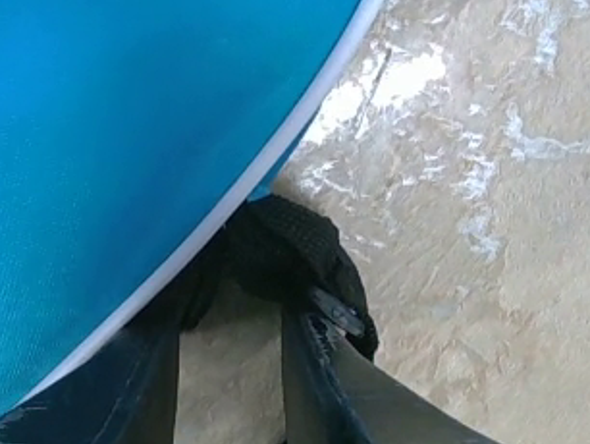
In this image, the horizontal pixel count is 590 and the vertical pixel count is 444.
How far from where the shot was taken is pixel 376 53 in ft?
0.46

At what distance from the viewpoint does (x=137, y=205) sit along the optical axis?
123mm

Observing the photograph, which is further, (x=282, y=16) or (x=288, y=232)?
(x=288, y=232)

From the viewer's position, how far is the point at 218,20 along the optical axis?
11.6 centimetres

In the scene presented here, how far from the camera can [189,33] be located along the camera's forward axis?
0.12m

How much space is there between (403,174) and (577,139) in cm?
3.6

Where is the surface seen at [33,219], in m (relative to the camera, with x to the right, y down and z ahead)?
(-0.043, 0.000, 0.121)

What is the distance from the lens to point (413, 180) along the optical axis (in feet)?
0.49

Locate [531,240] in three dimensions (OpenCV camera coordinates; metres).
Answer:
(0.048, 0.004, 0.161)

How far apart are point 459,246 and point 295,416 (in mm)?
64

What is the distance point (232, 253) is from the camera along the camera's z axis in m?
0.14

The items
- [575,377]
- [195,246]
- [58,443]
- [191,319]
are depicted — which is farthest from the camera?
[575,377]

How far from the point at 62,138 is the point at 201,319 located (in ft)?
0.16

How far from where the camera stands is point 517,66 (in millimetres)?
146

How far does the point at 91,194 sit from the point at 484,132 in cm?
7.6

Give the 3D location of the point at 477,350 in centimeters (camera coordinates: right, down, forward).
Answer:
(3.9, 2.8, 16.9)

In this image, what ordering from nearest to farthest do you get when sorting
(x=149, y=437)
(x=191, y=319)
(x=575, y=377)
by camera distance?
(x=149, y=437), (x=191, y=319), (x=575, y=377)

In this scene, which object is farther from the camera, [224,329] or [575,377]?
[575,377]

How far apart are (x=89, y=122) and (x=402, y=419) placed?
67 millimetres

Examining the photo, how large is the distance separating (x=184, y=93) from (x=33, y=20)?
1.01 inches

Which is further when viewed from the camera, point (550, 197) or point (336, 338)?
point (550, 197)

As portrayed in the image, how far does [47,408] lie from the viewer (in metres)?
0.09

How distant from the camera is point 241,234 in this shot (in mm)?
139
